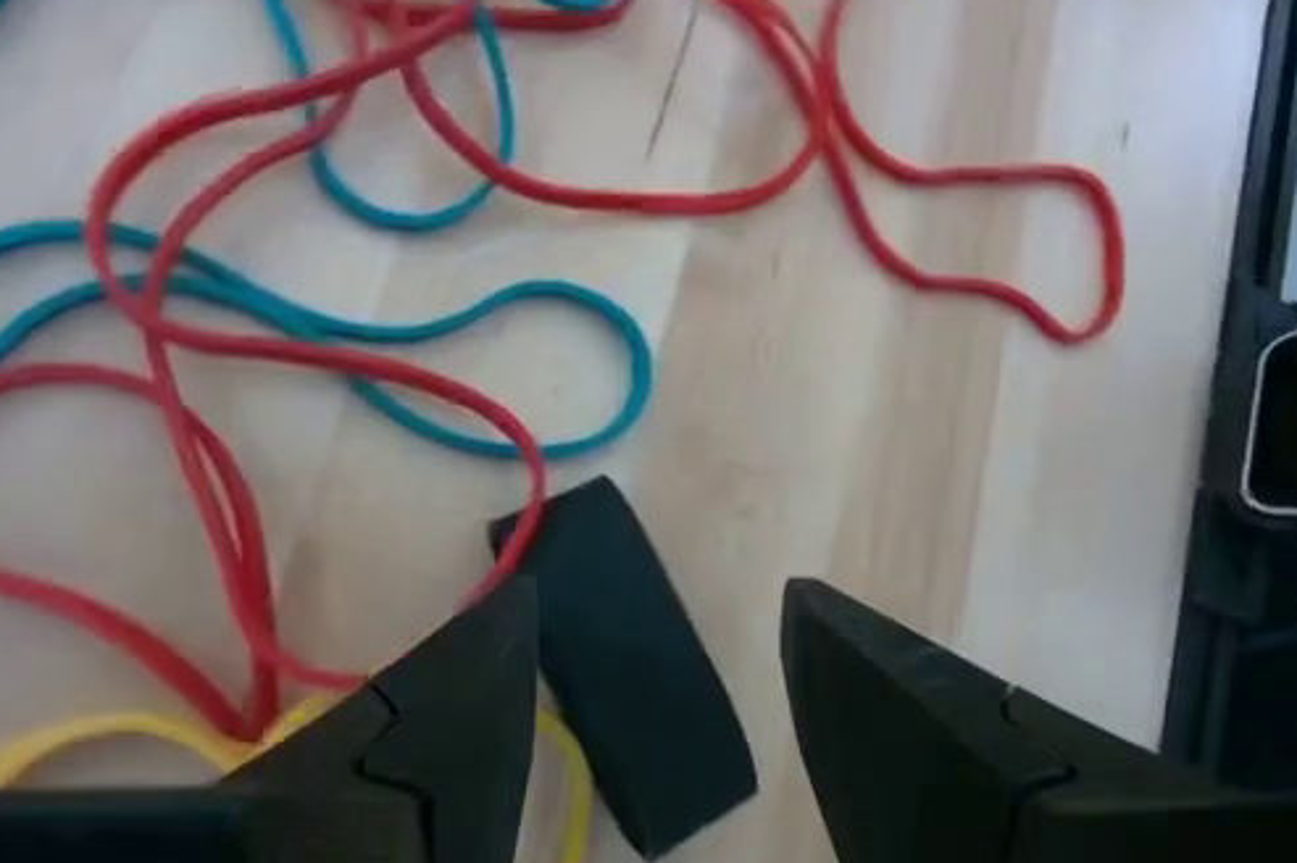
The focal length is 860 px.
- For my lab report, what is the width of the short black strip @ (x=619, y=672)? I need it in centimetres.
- 2.2 cm.
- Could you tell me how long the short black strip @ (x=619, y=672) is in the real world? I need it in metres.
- 0.052 m.
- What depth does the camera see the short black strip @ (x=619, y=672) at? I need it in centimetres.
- 12.0 cm.
